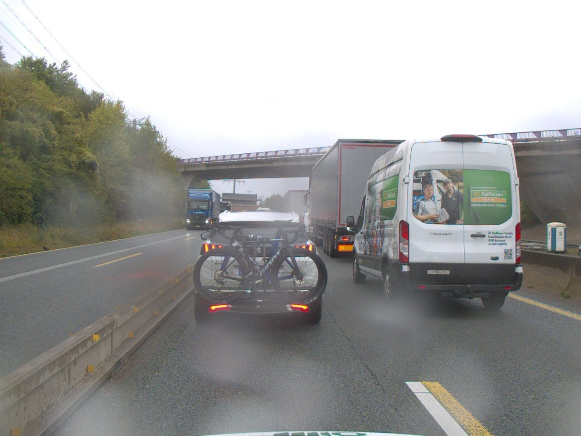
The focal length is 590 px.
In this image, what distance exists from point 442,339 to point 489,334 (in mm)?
1021

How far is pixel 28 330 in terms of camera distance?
25.4 feet

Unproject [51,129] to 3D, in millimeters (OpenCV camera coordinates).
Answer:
(-14659, -5174, 35949)

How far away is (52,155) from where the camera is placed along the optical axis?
36.0 m

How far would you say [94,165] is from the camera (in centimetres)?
3789

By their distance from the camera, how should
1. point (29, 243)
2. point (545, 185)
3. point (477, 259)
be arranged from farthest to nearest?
point (545, 185), point (29, 243), point (477, 259)

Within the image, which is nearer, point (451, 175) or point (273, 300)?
point (273, 300)

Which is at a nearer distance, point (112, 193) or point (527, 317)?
point (527, 317)

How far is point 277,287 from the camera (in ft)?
23.4

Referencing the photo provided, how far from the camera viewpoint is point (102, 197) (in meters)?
40.2

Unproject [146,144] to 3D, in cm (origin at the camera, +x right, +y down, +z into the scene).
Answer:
(-1604, -783, 6524)

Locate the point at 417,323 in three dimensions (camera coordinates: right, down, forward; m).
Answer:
(1.92, 1.52, 8.90)

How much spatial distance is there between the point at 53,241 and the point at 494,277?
22.6 meters

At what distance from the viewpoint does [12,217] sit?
97.9 feet

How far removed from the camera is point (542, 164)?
188 ft

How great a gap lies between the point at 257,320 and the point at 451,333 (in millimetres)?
3227

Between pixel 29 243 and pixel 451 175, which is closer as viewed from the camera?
pixel 451 175

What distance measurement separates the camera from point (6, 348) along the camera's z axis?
6.71 meters

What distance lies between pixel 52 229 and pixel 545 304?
992 inches

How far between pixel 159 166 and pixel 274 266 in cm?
6788

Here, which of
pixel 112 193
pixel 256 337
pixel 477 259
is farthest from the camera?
pixel 112 193

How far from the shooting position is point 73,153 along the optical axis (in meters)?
37.4

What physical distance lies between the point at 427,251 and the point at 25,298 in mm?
7016
